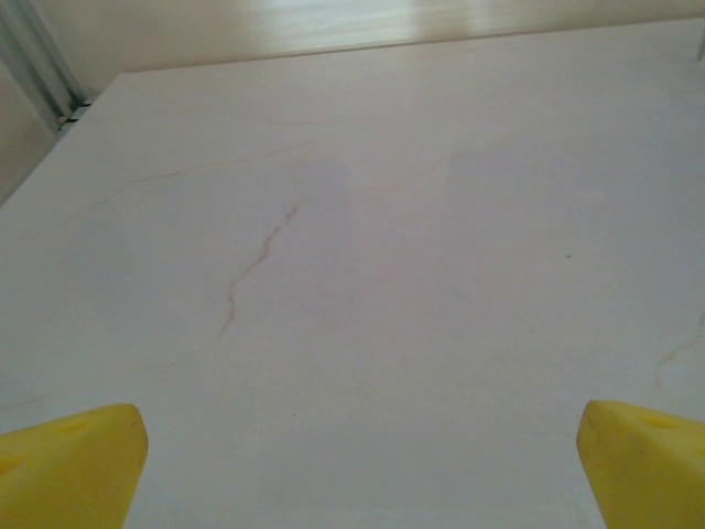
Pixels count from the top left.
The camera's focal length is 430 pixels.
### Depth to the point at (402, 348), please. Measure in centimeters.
That's 18.3 cm.

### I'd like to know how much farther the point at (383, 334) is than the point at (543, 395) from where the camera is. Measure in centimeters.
Something like 2.6 cm.

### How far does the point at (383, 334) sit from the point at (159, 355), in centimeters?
My estimate is 10.1 cm.

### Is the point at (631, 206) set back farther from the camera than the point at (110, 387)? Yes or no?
Yes

